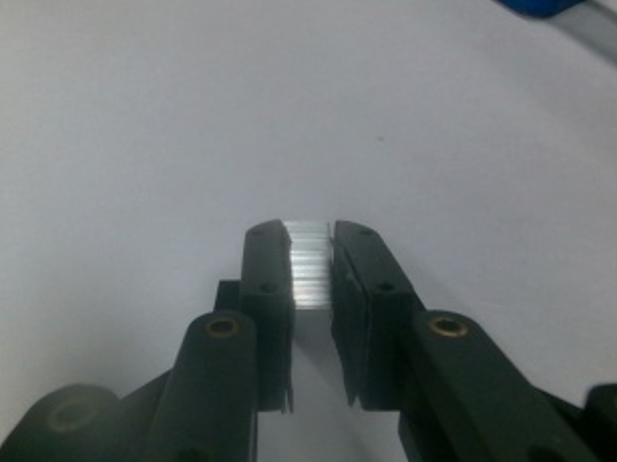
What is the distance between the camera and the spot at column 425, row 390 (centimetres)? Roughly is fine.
7cm
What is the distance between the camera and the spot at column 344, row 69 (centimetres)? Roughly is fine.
17cm
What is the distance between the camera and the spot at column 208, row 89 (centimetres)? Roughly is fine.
16cm
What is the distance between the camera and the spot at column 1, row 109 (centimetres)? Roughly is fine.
15cm
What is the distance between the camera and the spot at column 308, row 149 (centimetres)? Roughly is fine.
15cm
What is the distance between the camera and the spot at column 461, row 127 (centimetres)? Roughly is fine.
15cm
